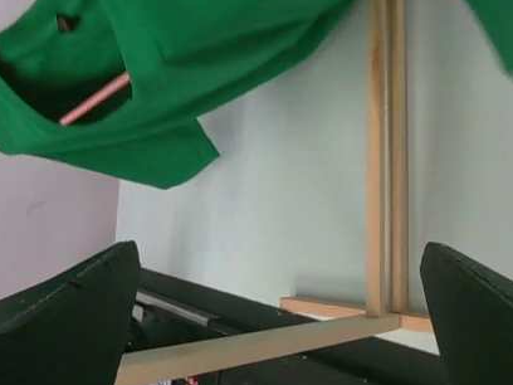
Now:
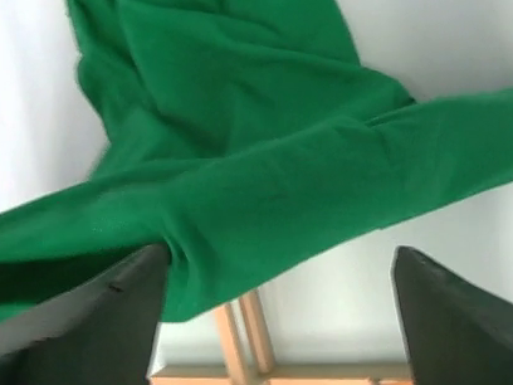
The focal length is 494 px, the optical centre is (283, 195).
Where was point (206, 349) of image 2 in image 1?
[346, 285]
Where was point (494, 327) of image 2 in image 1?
on the gripper
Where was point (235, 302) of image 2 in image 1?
[385, 236]
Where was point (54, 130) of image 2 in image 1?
hidden
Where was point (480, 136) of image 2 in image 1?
out of view
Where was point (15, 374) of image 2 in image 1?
on the gripper
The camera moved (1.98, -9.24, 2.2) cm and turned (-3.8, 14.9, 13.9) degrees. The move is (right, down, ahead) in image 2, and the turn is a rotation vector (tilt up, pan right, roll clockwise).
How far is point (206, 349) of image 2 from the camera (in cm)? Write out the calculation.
In image 1: (346, 285)
Lens distortion: small
Without the rotation = (346, 285) rotated by (3.8, -14.9, -13.9) degrees = (234, 249)
Parallax in y = 249 - 349 = -100 px
Pixels from centre = 249 - 195 = 54 px
Depth = (focal length · move down - pixels from centre · move ahead) / parallax = (494 · (-9.24) - 54 · 2.2) / (-100) = (-4564.56 - 118.8) / (-100) = -4683.36 / (-100) = 46.8 cm
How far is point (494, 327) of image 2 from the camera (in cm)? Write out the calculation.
In image 1: it moves with the camera, so can't triangulate
Depth by eye ≈ 8.3 cm
